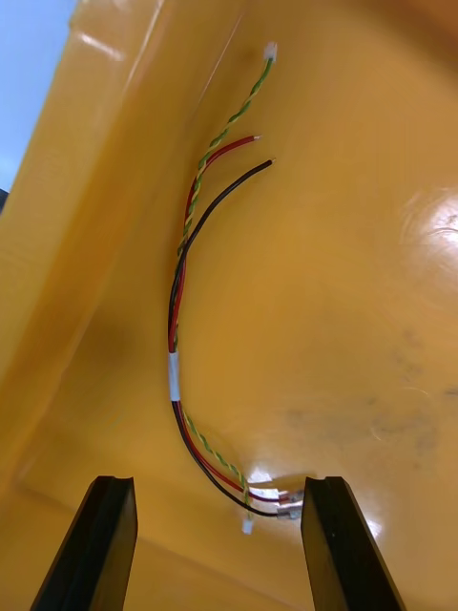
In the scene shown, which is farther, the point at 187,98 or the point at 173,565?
the point at 173,565

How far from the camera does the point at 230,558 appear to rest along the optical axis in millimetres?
205

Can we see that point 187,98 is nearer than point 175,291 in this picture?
Yes

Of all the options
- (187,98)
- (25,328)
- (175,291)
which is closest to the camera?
(25,328)

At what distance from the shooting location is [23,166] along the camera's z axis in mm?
84

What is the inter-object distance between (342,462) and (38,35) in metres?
0.220

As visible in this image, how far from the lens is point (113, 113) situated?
81 mm

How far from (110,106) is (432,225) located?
0.428ft

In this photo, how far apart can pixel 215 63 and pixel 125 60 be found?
6.9cm

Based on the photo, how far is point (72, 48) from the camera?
0.077 m

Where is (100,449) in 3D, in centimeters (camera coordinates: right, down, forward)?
(-5.9, 7.1, 18.5)

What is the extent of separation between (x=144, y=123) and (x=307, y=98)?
2.77 inches

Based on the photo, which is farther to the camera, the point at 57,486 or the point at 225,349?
the point at 57,486

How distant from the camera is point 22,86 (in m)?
0.137

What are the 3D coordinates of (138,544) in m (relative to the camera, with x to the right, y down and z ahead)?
(-0.044, 0.128, 0.200)

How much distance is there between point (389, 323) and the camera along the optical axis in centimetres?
16.3

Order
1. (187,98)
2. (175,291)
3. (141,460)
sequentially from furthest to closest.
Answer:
(141,460) → (175,291) → (187,98)

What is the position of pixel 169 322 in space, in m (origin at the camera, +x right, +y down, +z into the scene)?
(-0.022, 0.007, 0.163)

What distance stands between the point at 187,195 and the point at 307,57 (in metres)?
0.065

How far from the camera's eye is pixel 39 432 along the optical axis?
18.2 centimetres

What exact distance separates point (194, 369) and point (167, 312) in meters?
0.029

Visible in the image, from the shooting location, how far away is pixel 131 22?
76mm

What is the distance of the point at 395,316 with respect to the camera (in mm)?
162
